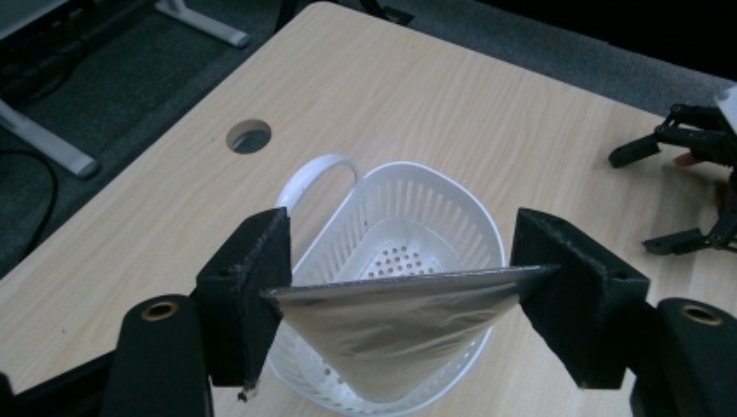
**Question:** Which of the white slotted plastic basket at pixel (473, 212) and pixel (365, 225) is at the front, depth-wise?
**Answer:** the white slotted plastic basket at pixel (473, 212)

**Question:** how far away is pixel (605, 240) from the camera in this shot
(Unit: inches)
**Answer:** 13 in

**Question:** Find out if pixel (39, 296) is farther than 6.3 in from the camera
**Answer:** yep

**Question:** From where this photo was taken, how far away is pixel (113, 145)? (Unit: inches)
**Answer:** 49 in

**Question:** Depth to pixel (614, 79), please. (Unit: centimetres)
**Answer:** 132 cm

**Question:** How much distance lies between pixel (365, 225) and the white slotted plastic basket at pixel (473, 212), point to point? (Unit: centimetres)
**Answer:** 9 cm

